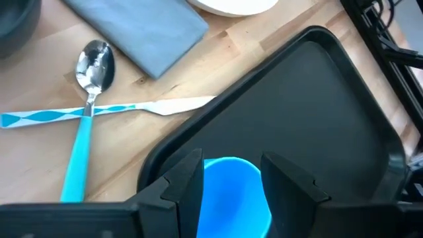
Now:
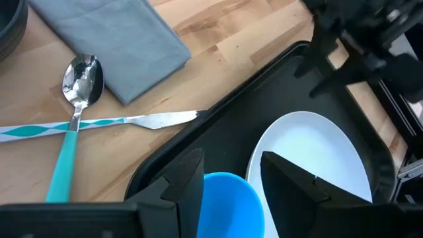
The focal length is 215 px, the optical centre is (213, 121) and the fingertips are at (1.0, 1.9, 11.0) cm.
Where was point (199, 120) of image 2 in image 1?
[207, 107]
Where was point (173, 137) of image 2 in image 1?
[182, 123]
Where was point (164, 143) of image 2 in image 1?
[174, 130]
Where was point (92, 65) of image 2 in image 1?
[105, 51]
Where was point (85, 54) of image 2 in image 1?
[98, 41]
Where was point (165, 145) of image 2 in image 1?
[175, 131]
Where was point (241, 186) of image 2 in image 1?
[249, 171]
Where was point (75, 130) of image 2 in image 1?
[90, 116]
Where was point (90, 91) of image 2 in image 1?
[103, 77]
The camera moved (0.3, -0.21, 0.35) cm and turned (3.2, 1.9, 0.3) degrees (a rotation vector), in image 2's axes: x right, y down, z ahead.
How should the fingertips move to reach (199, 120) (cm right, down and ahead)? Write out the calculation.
Match in image 1: (207, 107)
Lens distortion: small
With the camera's turn undone = (207, 107) rotated by (-3.2, -1.9, -0.3) degrees = (200, 119)
Shift in x = 200 − 199 = 1 px, too small to triangulate
Depth by eye ≈ 27.7 cm
Right of the camera = (x − centre x) × depth ÷ focal length = (199 − 213) × 27.7 ÷ 215 = -1.8 cm
Down from the camera = (y − centre y) × depth ÷ focal length = (120 − 121) × 27.7 ÷ 215 = -0.1 cm
From the fingertips = (right, down, depth) − fingertips = (-1.8, -0.1, 27.7) − (1.0, 1.9, 11.0) = (-2.8, -2.0, 16.7) cm
Between the fingers? no
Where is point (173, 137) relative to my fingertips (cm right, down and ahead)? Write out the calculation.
Match in image 1: (182, 123)
Lens distortion: small
With the camera's turn undone = (182, 123) rotated by (-3.2, -1.9, -0.3) degrees = (175, 135)
Shift in x = 175 − 173 = 2 px, too small to triangulate
Depth by eye ≈ 25.9 cm
Right of the camera = (x − centre x) × depth ÷ focal length = (173 − 213) × 25.9 ÷ 215 = -4.8 cm
Down from the camera = (y − centre y) × depth ÷ focal length = (137 − 121) × 25.9 ÷ 215 = 1.9 cm
From the fingertips = (right, down, depth) − fingertips = (-4.8, 1.9, 25.9) − (1.0, 1.9, 11.0) = (-5.8, 0.0, 14.9) cm
Between the fingers? no
